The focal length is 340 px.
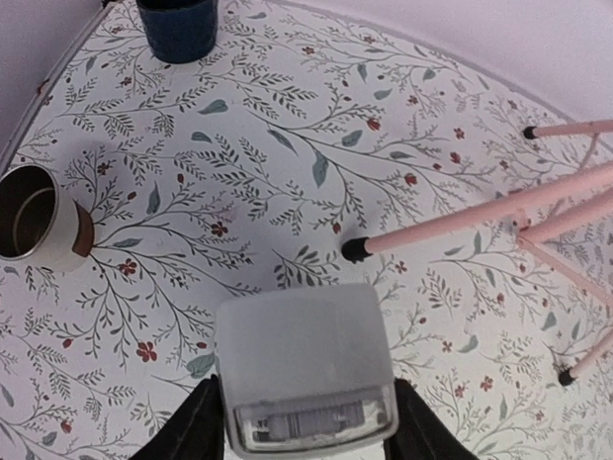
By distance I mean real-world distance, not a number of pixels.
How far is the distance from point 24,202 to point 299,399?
0.970 ft

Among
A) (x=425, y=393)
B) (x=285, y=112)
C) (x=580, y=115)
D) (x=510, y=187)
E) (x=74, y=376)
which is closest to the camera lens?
(x=74, y=376)

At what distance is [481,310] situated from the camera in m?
0.316

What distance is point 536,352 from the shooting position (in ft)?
1.024

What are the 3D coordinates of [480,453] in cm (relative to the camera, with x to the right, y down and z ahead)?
(18.3, 23.5, 26.9)

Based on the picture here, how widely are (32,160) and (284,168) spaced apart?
0.925ft

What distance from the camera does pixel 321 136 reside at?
342mm

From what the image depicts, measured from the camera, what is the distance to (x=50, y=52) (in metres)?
0.341

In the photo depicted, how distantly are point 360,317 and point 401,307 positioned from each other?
9.46 inches

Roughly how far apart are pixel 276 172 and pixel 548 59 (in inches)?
18.36

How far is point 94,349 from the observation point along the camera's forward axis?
9.59 inches

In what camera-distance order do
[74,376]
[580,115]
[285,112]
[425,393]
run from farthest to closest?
[580,115] → [285,112] → [425,393] → [74,376]

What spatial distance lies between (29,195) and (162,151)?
0.453 ft

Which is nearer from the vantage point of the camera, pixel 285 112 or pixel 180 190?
pixel 180 190

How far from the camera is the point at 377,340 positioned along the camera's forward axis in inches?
3.13

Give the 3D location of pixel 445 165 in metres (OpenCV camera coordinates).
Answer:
(0.159, -0.073, 0.359)

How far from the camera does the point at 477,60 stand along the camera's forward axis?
44.4 centimetres

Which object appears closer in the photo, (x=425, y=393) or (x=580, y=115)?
(x=425, y=393)

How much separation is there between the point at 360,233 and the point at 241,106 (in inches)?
7.14

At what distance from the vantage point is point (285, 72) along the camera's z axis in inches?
14.18

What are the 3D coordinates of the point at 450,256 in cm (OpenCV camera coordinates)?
(14.9, 2.8, 32.7)

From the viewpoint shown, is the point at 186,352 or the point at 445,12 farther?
the point at 445,12

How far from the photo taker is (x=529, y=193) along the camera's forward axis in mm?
188
